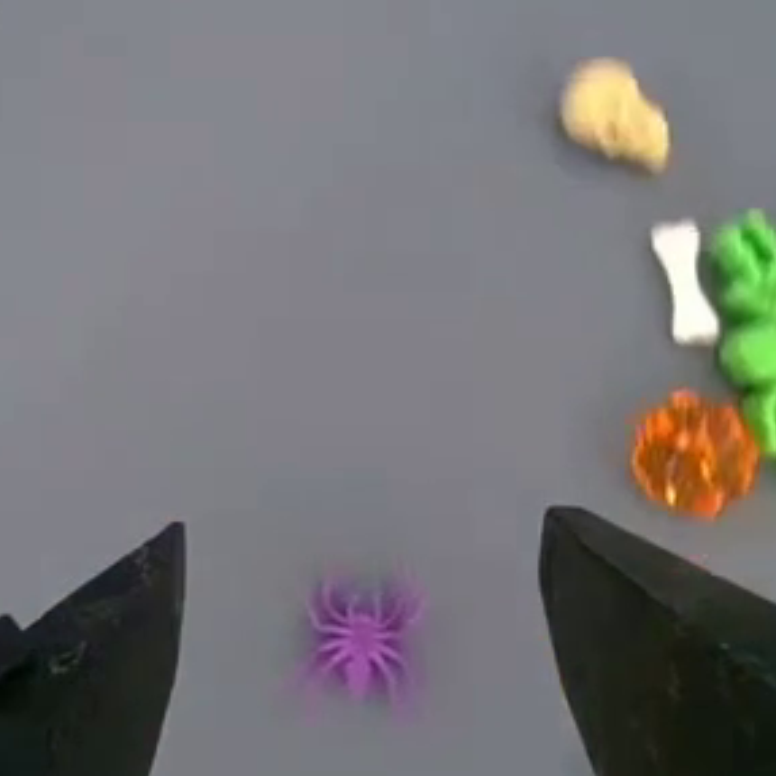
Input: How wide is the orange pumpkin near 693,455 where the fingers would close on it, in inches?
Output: Probably around 1.0 inches.
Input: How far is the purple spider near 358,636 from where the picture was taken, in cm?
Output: About 17.5 centimeters.
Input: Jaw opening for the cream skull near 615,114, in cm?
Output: Approximately 1.6 centimeters.
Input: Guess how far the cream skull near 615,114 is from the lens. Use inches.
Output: That's 7.2 inches.
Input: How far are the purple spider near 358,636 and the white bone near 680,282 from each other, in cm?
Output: About 10.0 centimeters.
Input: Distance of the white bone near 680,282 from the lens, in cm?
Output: It's roughly 18.4 centimeters from the lens.
